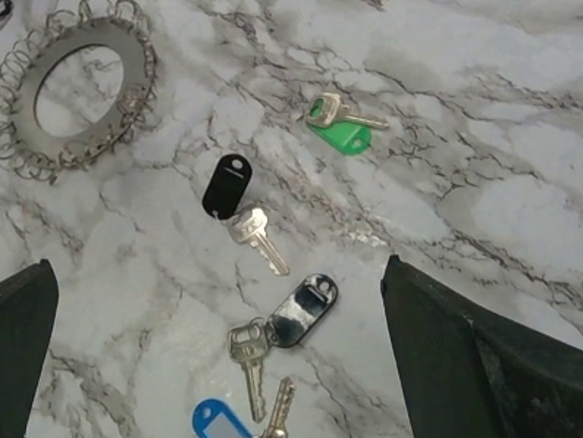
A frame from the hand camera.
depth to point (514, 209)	31 cm
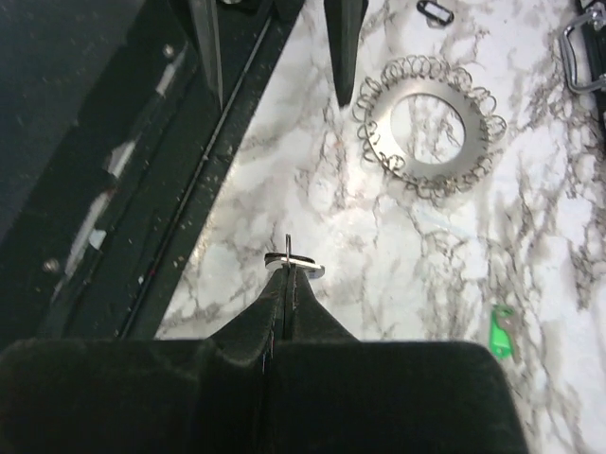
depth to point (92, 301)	31 cm
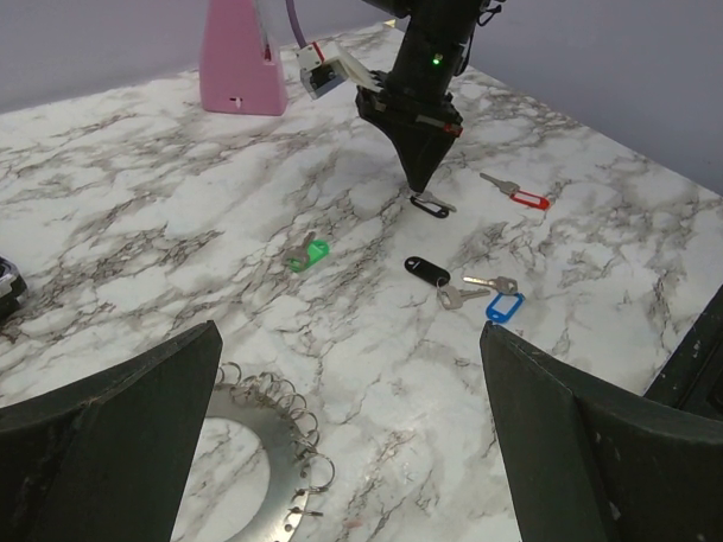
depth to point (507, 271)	47 cm
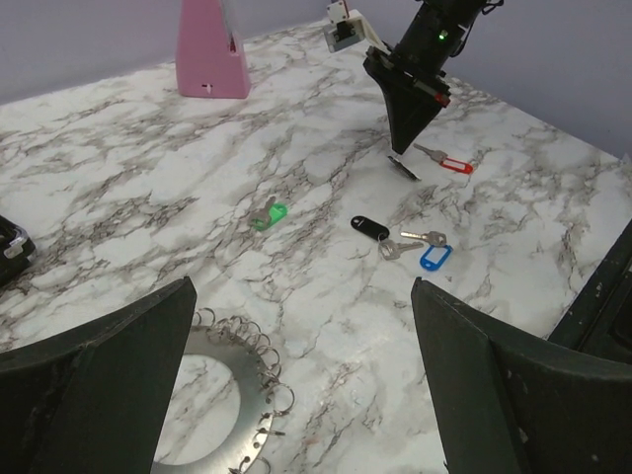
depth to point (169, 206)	45 cm
